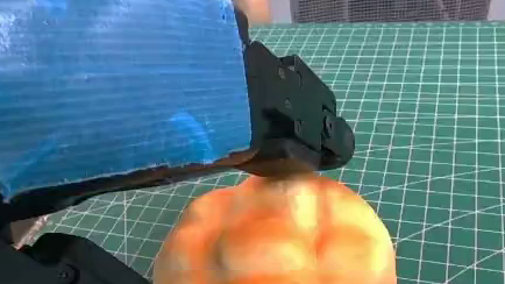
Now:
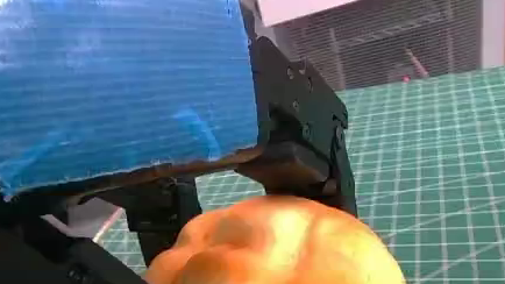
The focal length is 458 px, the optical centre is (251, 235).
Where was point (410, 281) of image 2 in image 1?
[392, 239]
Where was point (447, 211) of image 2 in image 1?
[434, 174]
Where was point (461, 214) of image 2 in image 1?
[446, 179]
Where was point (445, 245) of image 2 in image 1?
[427, 207]
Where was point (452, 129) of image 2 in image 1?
[451, 86]
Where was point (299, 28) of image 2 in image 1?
out of view
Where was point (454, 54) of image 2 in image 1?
out of view
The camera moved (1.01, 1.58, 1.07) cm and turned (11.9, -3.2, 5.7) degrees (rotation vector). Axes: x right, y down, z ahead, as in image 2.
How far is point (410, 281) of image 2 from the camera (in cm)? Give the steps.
In image 1: (392, 239)
Lens distortion: small
Corrected for the turn = (392, 239) rotated by (-11.9, 3.2, -5.7) degrees = (428, 320)
Parallax in y = 320 - 281 = 39 px
Pixels from centre = 320 - 235 = 85 px
Depth = (focal length * move down - pixels from centre * move ahead) / parallax = (458 * 1.58 - 85 * 1.07) / 39 = (723.64 - 90.95) / 39 = 632.69 / 39 = 16.2 cm
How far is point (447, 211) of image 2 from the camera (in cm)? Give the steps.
In image 1: (434, 174)
Lens distortion: small
Corrected for the turn = (434, 174) rotated by (-11.9, 3.2, -5.7) degrees = (460, 250)
Parallax in y = 250 - 211 = 39 px
Pixels from centre = 250 - 235 = 15 px
Depth = (focal length * move down - pixels from centre * move ahead) / parallax = (458 * 1.58 - 15 * 1.07) / 39 = (723.64 - 16.05) / 39 = 707.59 / 39 = 18.1 cm
